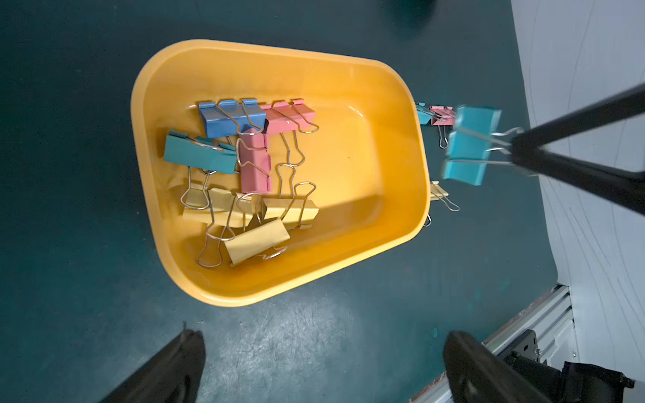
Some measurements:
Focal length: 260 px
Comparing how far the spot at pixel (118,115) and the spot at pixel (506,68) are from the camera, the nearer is the spot at pixel (118,115).
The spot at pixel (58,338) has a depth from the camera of 17 cm.
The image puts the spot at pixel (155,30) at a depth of 20 cm.
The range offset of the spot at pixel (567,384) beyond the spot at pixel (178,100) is 14 cm.
